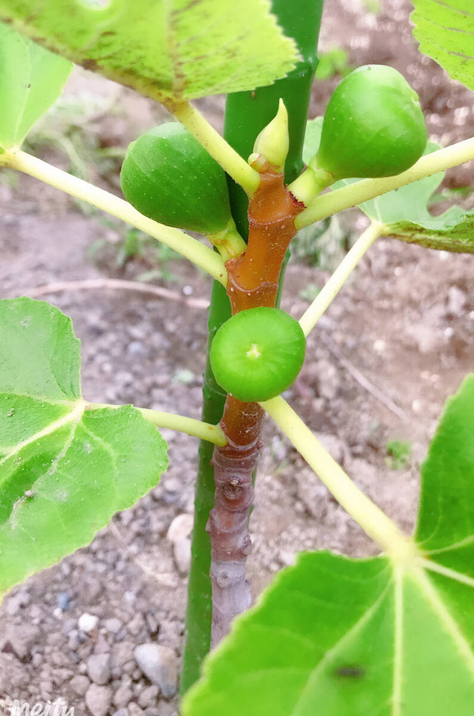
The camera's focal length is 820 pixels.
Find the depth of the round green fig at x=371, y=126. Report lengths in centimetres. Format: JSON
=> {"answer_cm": 22.3}
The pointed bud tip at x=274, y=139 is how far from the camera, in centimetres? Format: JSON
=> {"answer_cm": 22.6}
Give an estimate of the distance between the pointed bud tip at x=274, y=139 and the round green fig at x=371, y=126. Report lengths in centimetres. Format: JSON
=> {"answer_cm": 2.6}
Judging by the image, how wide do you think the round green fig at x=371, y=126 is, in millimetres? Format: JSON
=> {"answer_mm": 34}
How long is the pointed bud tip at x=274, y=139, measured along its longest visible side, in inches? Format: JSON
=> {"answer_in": 0.7}
